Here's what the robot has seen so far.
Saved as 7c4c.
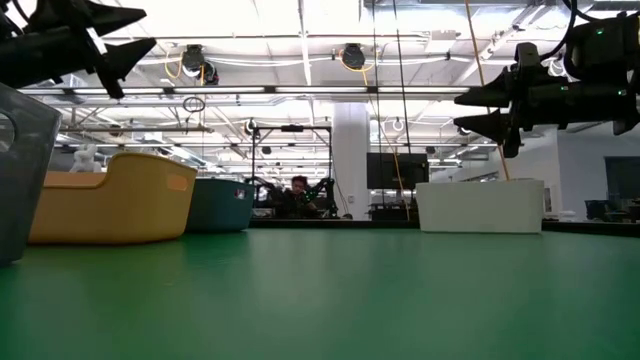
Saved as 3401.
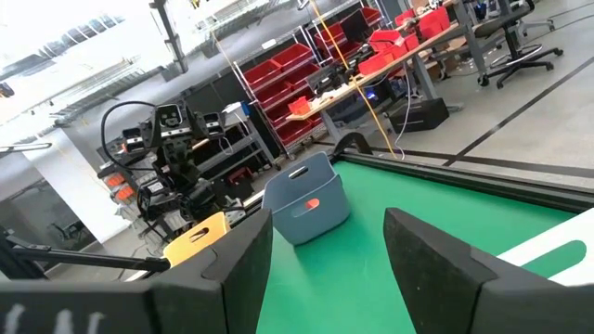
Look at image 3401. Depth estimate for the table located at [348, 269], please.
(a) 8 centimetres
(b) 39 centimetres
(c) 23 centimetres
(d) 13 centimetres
b
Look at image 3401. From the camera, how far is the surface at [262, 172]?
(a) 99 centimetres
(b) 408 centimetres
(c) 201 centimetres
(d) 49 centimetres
b
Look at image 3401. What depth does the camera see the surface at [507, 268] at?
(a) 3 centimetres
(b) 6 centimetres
b
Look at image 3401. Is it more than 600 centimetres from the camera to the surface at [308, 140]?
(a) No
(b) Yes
a
